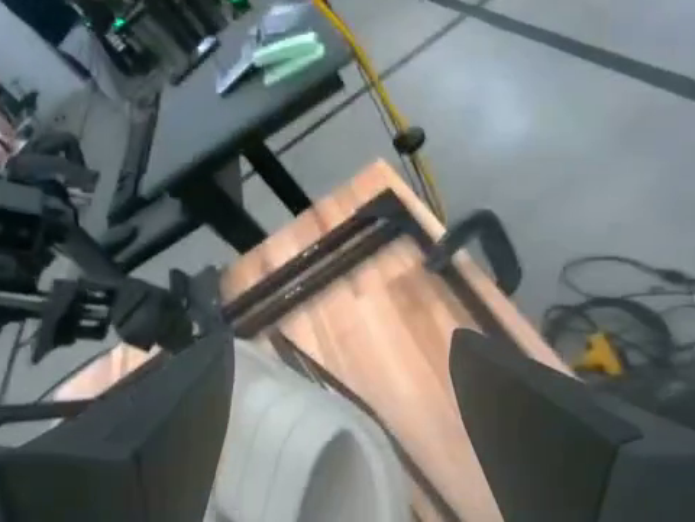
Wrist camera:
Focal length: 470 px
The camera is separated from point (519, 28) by 227 centimeters.
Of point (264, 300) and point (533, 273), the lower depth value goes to point (264, 300).
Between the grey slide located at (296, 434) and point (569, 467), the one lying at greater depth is the grey slide located at (296, 434).
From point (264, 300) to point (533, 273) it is 103 centimeters.
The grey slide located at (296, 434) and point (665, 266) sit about 135 centimeters from each other.
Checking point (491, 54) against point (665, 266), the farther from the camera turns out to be point (491, 54).
